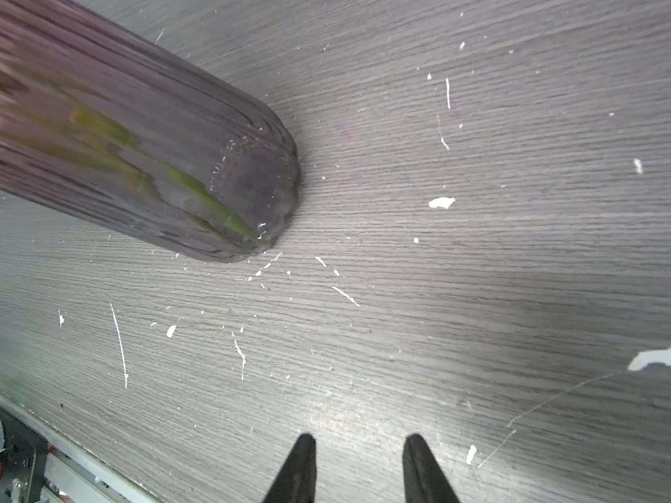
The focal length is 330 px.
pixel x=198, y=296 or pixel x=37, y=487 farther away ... pixel x=37, y=487
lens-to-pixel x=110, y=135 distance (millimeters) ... 155
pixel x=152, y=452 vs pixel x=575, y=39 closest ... pixel x=575, y=39
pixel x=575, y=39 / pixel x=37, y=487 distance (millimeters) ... 546
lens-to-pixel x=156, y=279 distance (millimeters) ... 291
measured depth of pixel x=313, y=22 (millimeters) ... 235
